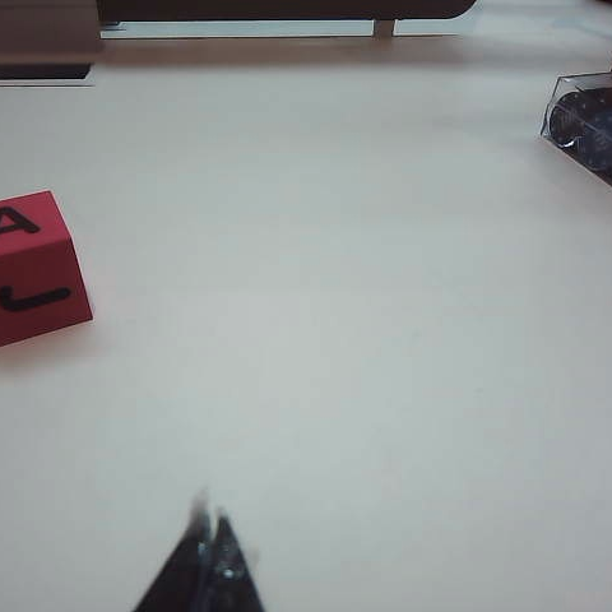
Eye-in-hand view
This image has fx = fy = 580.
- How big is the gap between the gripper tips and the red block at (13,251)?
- Around 20.2 cm, I'd say.
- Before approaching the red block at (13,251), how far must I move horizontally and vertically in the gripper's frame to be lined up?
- It's 10.7 cm left and 3.4 cm down in the gripper's frame.
